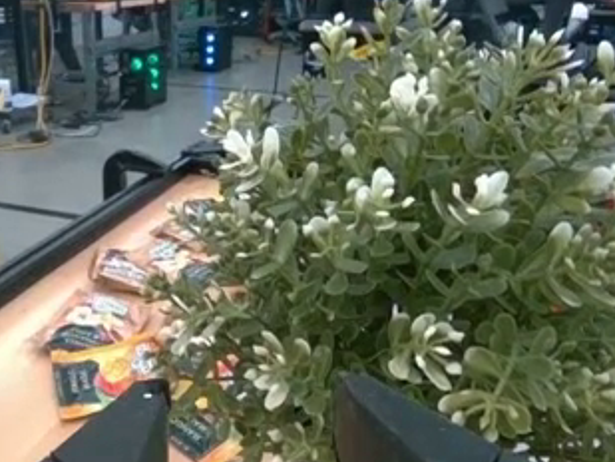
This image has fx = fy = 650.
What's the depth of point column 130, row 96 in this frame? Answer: 4.572 m
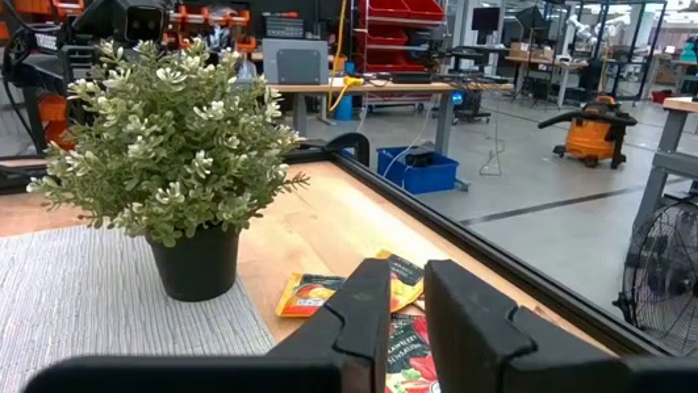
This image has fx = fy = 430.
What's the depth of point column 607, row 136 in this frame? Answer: 4.121 m
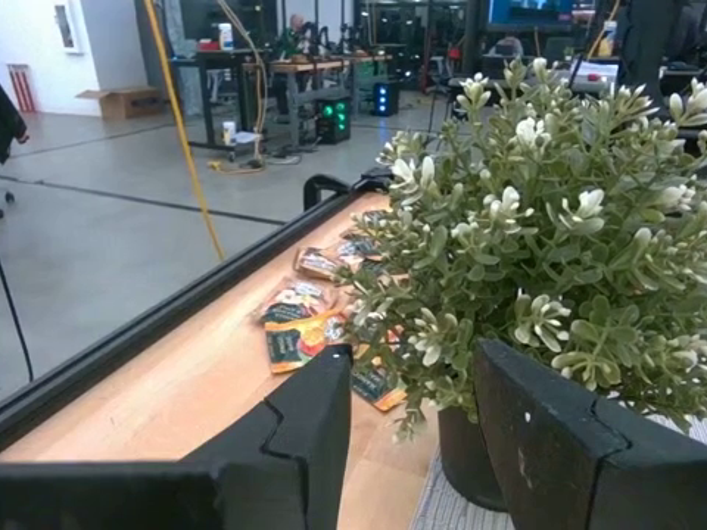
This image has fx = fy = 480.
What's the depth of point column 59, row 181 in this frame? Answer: 3.689 m
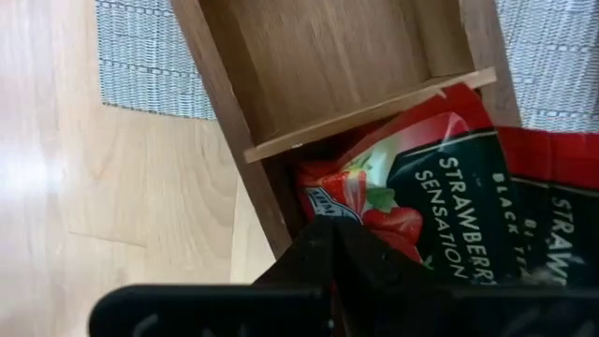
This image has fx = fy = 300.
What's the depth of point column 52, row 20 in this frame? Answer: 0.139 m
